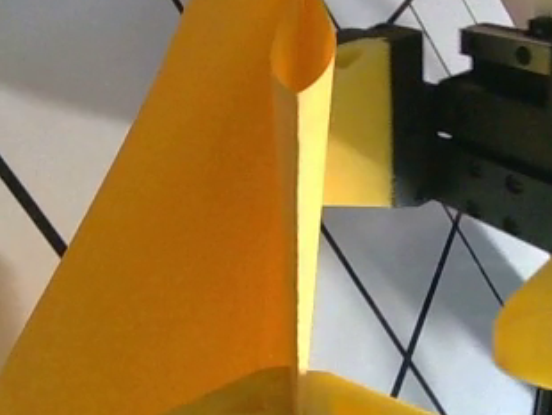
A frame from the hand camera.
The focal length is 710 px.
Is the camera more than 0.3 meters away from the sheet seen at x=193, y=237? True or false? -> false
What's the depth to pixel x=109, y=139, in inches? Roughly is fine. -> ~8 inches
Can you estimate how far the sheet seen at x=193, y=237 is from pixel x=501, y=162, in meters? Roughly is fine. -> ~0.13 meters
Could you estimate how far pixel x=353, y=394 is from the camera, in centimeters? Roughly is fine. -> ~9 centimeters
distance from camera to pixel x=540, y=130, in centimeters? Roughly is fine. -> ~21 centimeters
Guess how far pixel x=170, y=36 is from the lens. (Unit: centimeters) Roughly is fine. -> ~24 centimeters
